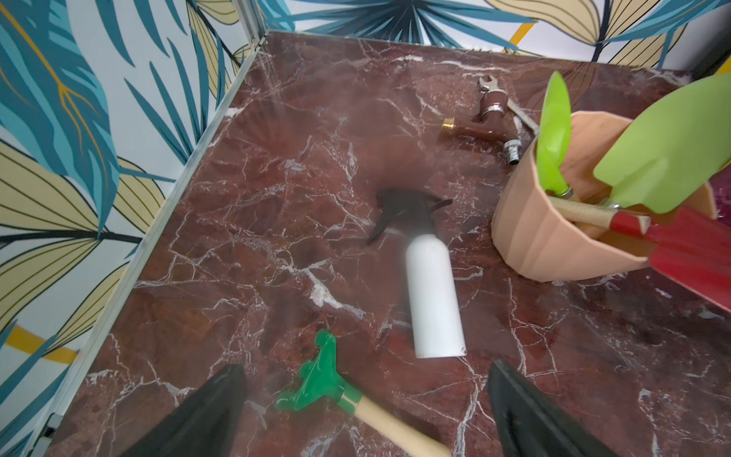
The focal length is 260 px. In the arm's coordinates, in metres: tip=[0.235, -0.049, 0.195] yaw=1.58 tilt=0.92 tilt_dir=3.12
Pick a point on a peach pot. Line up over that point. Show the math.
Peach pot: pixel (530, 233)
Going straight down, the gripper lands at: (359, 364)
Error right in the picture ≈ 0.155 m
Error up in the picture ≈ 0.101 m
Picture right, in the arm's axes = (cos(yaw), sin(yaw)) = (cos(1.58), sin(1.58)) = (-0.009, 1.000)
Picture up, in the arm's axes = (-sin(yaw), cos(yaw)) = (-1.000, -0.009)
Move = error right * picture right + error up * picture up = 0.155 * (-0.009, 1.000) + 0.101 * (-1.000, -0.009) = (-0.102, 0.154) m
New position = tip + move = (0.235, -0.049) + (-0.102, 0.154) = (0.133, 0.105) m
Distance to move = sqrt((-0.102)^2 + 0.154^2) = 0.185 m
Lined up before moving (within 0.02 m)? 0.185 >= 0.02, so no
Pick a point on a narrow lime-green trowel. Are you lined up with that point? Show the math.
Narrow lime-green trowel: pixel (554, 134)
Going straight down, the gripper lands at: (359, 364)
Error right in the picture ≈ 0.172 m
Error up in the picture ≈ 0.172 m
Picture right, in the arm's axes = (cos(yaw), sin(yaw)) = (cos(1.58), sin(1.58)) = (-0.009, 1.000)
Picture up, in the arm's axes = (-sin(yaw), cos(yaw)) = (-1.000, -0.009)
Move = error right * picture right + error up * picture up = 0.172 * (-0.009, 1.000) + 0.172 * (-1.000, -0.009) = (-0.174, 0.170) m
New position = tip + move = (0.235, -0.049) + (-0.174, 0.170) = (0.061, 0.121) m
Distance to move = sqrt((-0.174)^2 + 0.170^2) = 0.243 m
Lined up (within 0.02 m)? 0.243 >= 0.02, so no
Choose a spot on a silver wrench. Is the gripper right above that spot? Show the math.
Silver wrench: pixel (517, 110)
Going straight down, the gripper lands at: (359, 364)
Error right in the picture ≈ 0.246 m
Error up in the picture ≈ 0.333 m
Picture right, in the arm's axes = (cos(yaw), sin(yaw)) = (cos(1.58), sin(1.58)) = (-0.009, 1.000)
Picture up, in the arm's axes = (-sin(yaw), cos(yaw)) = (-1.000, -0.009)
Move = error right * picture right + error up * picture up = 0.246 * (-0.009, 1.000) + 0.333 * (-1.000, -0.009) = (-0.335, 0.243) m
New position = tip + move = (0.235, -0.049) + (-0.335, 0.243) = (-0.100, 0.194) m
Distance to move = sqrt((-0.335)^2 + 0.243^2) = 0.414 m
Lined up (within 0.02 m)? 0.414 >= 0.02, so no
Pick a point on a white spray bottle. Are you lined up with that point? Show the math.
White spray bottle: pixel (433, 292)
Going straight down, the gripper lands at: (359, 364)
Error right in the picture ≈ 0.072 m
Error up in the picture ≈ 0.059 m
Picture right, in the arm's axes = (cos(yaw), sin(yaw)) = (cos(1.58), sin(1.58)) = (-0.009, 1.000)
Picture up, in the arm's axes = (-sin(yaw), cos(yaw)) = (-1.000, -0.009)
Move = error right * picture right + error up * picture up = 0.072 * (-0.009, 1.000) + 0.059 * (-1.000, -0.009) = (-0.060, 0.071) m
New position = tip + move = (0.235, -0.049) + (-0.060, 0.071) = (0.175, 0.022) m
Distance to move = sqrt((-0.060)^2 + 0.071^2) = 0.093 m
Lined up (within 0.02 m)? 0.093 >= 0.02, so no
